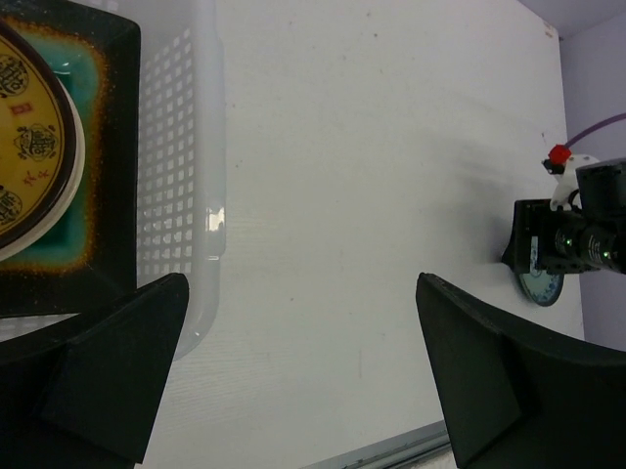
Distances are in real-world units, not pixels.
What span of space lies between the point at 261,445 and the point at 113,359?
291 millimetres

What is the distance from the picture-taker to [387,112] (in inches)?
18.63

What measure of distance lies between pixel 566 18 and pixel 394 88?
54.1 centimetres

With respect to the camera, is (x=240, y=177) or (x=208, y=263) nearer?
(x=208, y=263)

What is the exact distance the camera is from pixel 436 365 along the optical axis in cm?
12.7

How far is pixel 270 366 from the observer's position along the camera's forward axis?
0.35m

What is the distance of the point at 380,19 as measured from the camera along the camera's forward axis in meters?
0.48

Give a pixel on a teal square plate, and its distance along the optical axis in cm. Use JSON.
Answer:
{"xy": [59, 243], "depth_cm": 23.7}

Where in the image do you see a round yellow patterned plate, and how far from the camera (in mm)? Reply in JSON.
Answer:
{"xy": [29, 146], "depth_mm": 209}

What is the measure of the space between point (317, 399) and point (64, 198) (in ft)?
0.94

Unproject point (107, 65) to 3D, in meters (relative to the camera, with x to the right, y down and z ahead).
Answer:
(-0.142, -0.119, 0.258)

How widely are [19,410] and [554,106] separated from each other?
35.55 inches

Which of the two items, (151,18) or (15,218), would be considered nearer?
(15,218)

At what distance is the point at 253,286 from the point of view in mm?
352

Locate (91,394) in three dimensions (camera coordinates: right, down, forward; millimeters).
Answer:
(-52, 36, 87)

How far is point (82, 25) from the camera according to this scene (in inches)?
9.86

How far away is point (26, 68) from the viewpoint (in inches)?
8.30

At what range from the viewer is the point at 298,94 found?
40.0 cm

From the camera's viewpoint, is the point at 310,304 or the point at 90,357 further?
the point at 310,304
